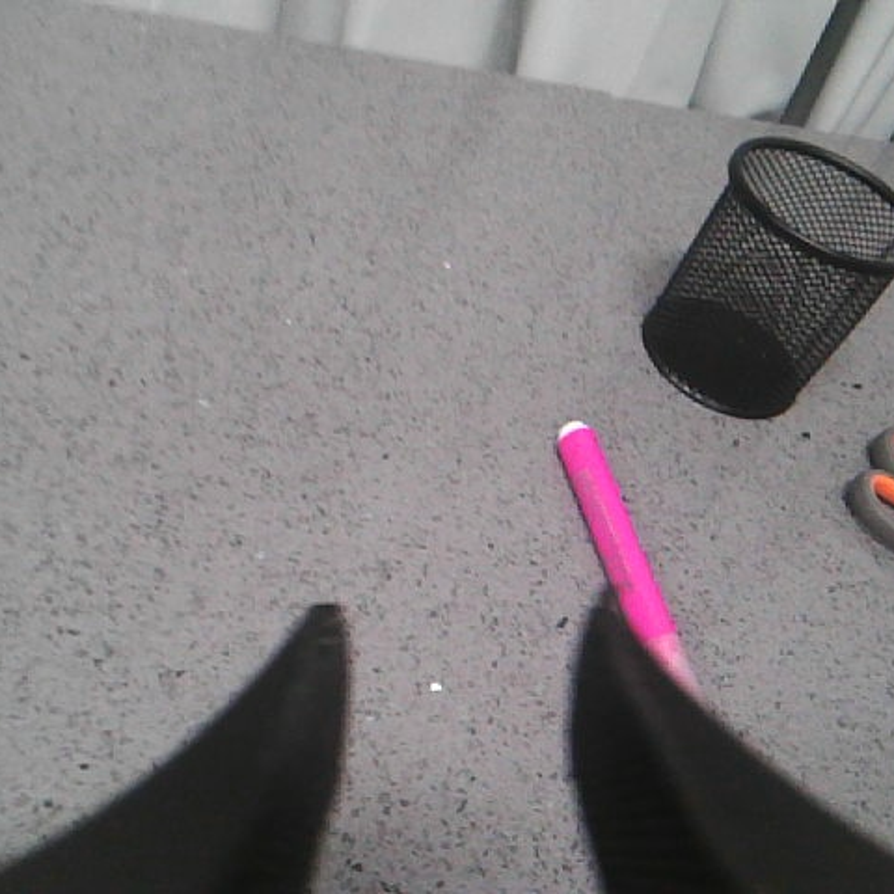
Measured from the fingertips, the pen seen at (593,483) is 23.9 centimetres away.
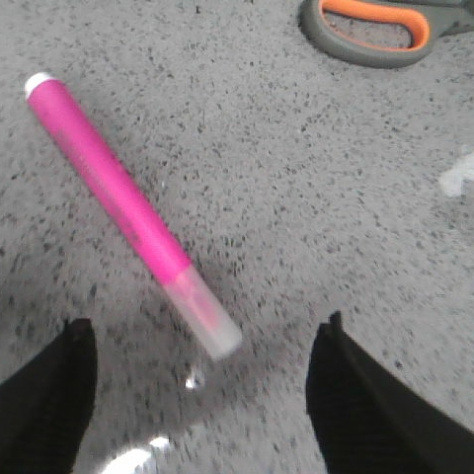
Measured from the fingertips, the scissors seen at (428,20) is 21.3 centimetres away.
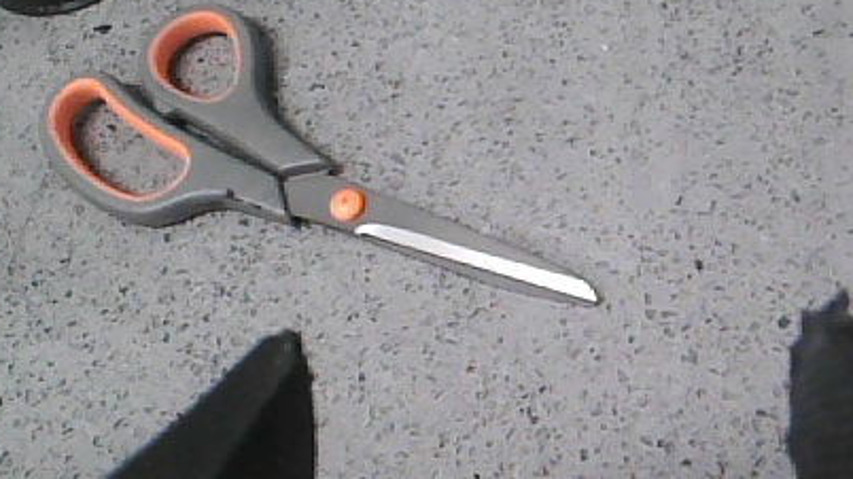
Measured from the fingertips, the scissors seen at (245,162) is 22.4 centimetres away.
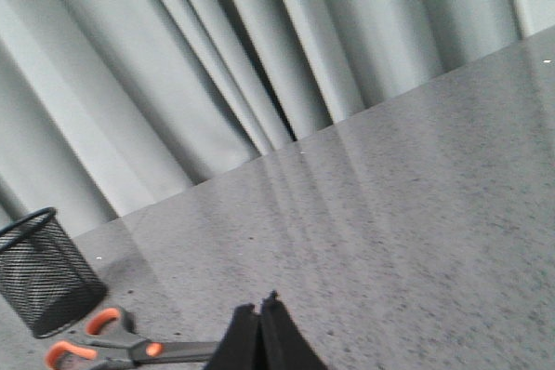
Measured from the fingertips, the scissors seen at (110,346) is 26.7 centimetres away.
